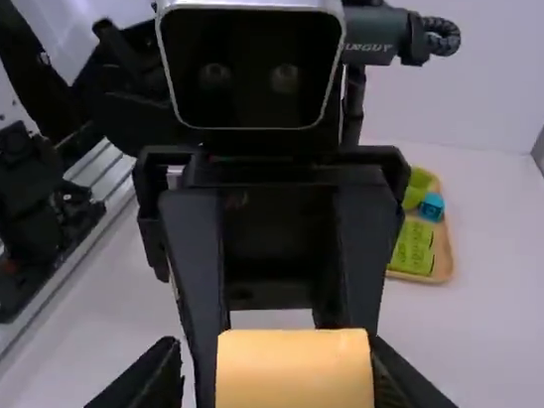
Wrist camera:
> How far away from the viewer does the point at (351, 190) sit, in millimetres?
129 mm
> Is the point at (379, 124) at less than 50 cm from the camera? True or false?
false
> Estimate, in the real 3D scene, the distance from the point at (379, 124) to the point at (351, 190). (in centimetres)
70.6 cm
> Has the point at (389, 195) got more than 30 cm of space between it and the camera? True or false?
false
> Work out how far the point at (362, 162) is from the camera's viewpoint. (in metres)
0.148 m
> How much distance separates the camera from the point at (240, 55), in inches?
3.8 in
